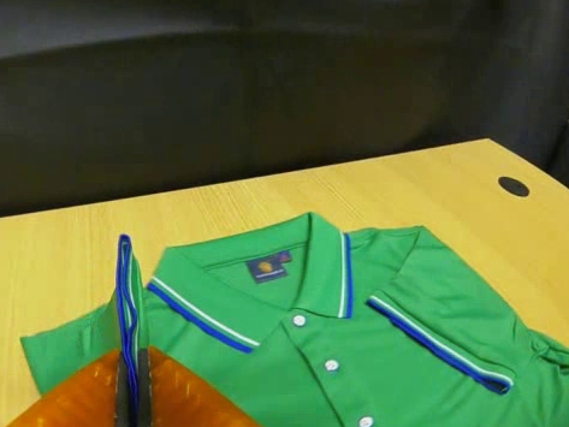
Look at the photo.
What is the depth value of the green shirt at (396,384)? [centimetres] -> 21.1 centimetres
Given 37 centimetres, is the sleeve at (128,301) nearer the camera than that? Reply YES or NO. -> YES
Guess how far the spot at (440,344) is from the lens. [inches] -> 9.3 inches
